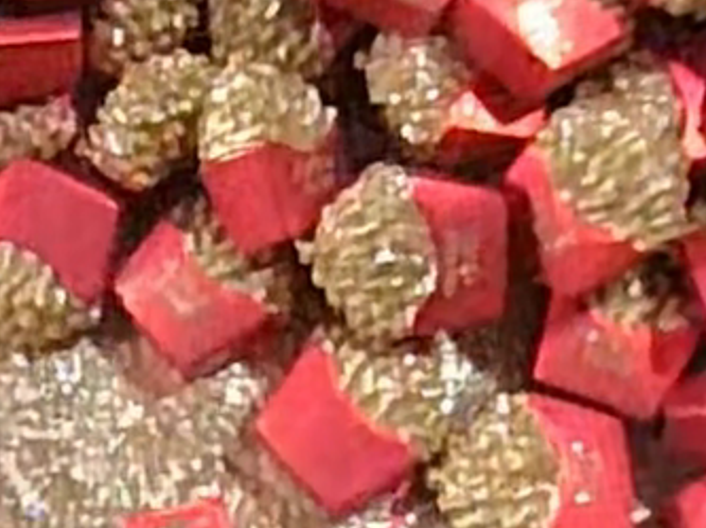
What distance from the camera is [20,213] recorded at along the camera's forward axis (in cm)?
65.0

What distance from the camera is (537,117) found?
0.684 metres

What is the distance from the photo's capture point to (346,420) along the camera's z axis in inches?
25.37

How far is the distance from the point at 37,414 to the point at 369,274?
168 millimetres

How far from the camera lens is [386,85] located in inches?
26.64

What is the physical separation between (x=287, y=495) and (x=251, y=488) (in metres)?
0.016

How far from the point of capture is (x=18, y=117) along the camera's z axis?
0.679m

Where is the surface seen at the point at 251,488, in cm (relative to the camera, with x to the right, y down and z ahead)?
(-4.6, 10.1, 66.7)

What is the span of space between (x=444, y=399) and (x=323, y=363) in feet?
0.182

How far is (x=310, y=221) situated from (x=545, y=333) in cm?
11.8

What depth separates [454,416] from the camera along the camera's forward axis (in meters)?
0.660

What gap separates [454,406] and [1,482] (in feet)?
0.671

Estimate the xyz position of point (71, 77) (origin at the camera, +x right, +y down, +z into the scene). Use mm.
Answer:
(-130, -86, 674)

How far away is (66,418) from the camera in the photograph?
2.194ft

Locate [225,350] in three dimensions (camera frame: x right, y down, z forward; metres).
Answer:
(-0.058, 0.040, 0.673)

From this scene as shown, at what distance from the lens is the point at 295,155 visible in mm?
653

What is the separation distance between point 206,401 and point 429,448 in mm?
104

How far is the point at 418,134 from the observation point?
0.679 metres
